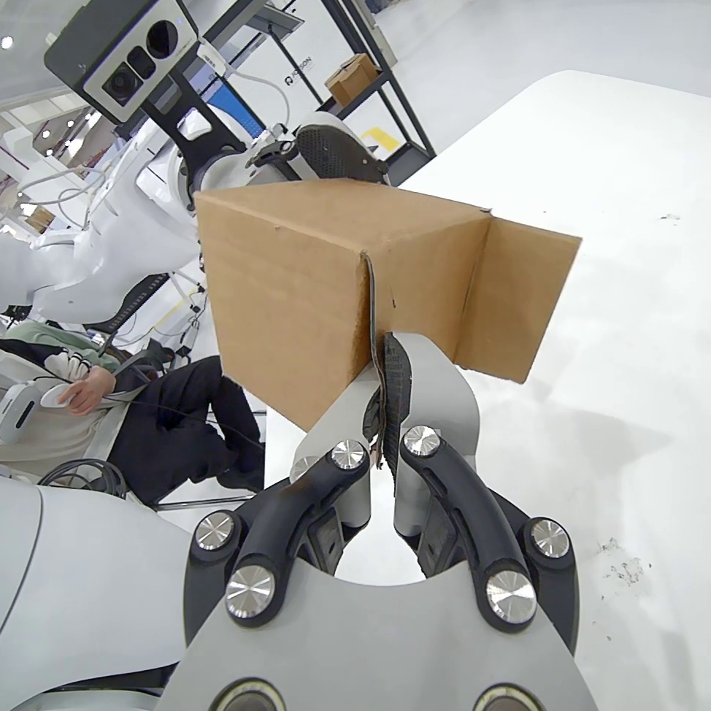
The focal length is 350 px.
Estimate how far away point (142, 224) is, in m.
0.324
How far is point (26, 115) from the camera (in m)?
3.284
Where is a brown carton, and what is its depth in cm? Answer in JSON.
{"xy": [358, 70], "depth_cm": 107.4}
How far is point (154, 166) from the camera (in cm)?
29.6
